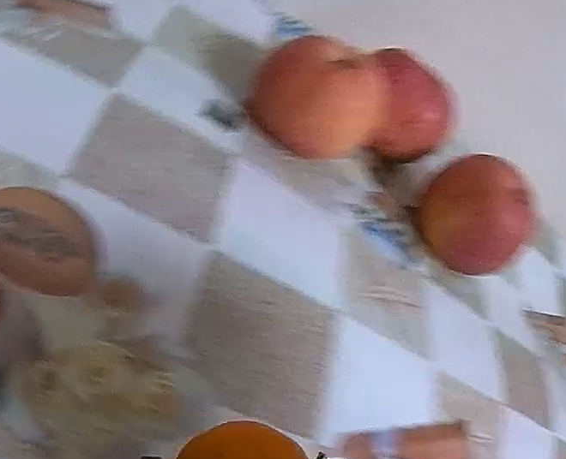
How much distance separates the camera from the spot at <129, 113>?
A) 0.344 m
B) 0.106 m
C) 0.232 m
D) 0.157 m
C) 0.232 m

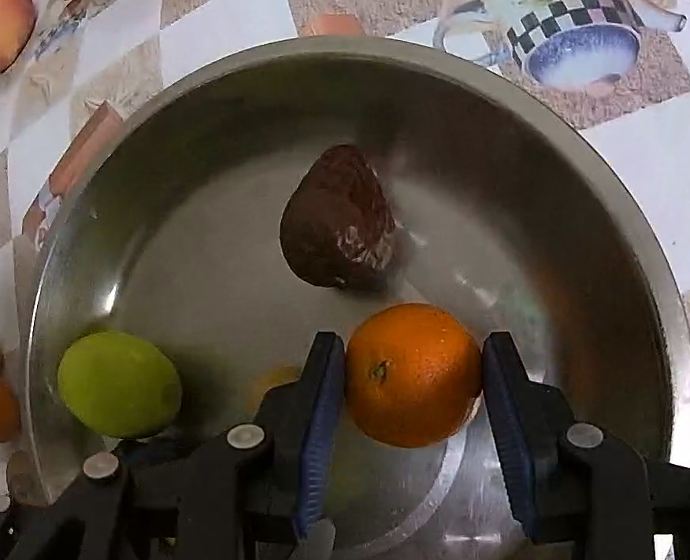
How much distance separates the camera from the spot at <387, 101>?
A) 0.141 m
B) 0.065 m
A) 0.141 m

